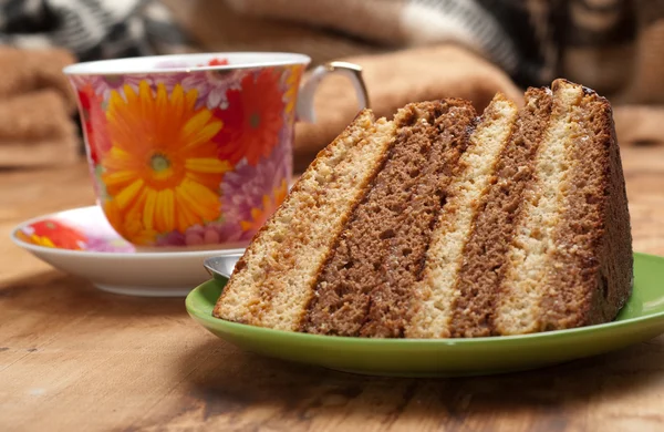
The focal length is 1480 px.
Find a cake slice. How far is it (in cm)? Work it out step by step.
Pixel: (449, 226)
Edges: (230, 279), (622, 186)
Size in pixels = √((622 - 230)² + (279 - 186)²) = 403 px
True size ≈ 11.7 cm
Depth = focal length · true size / size in pixels = 1480 · 11.7 / 403 = 43.0 cm
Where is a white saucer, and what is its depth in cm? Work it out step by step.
Pixel: (111, 255)
Edges: (13, 230), (206, 279)
Size in pixels = √((206 - 13)² + (279 - 230)²) = 199 px
True size ≈ 6.8 cm
Depth = focal length · true size / size in pixels = 1480 · 6.8 / 199 = 50.6 cm
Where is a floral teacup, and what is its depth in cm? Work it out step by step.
Pixel: (195, 142)
Edges: (91, 168), (365, 95)
Size in pixels = √((365 - 91)² + (168 - 95)²) = 284 px
True size ≈ 10.1 cm
Depth = focal length · true size / size in pixels = 1480 · 10.1 / 284 = 52.6 cm
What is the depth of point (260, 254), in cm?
43.9
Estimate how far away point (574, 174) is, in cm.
42.5
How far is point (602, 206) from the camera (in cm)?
41.4
